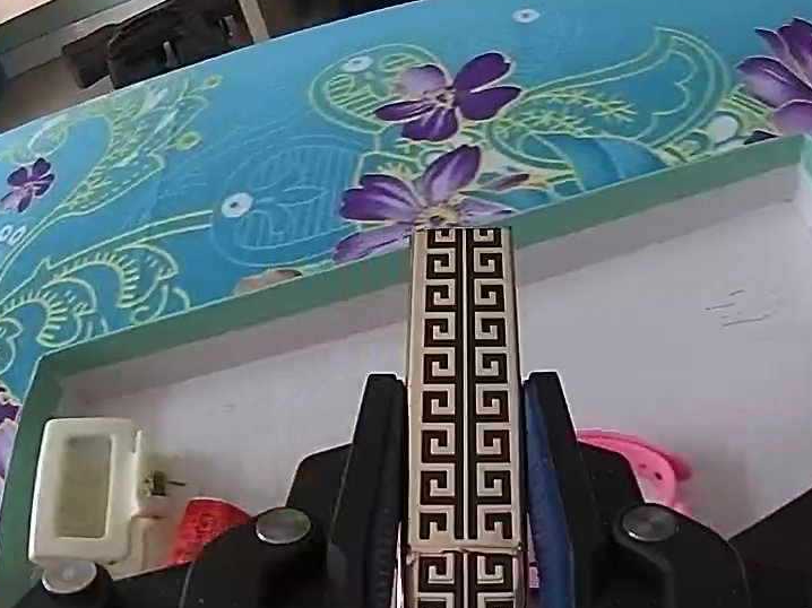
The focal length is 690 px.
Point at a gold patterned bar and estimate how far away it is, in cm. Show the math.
Location: (466, 472)
Opposite edges: (407, 437), (520, 437)
Span in pixels = 520 − 407 = 113 px
Actual span ≈ 1.8 cm
Distance from the camera = focal length × actual span ÷ span in pixels = 690 × 1.8 ÷ 113 = 11.0 cm
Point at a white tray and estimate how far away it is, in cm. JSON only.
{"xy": [736, 309], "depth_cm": 21.1}
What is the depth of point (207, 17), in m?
1.131
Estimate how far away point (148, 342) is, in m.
0.226
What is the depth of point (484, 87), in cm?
32.3
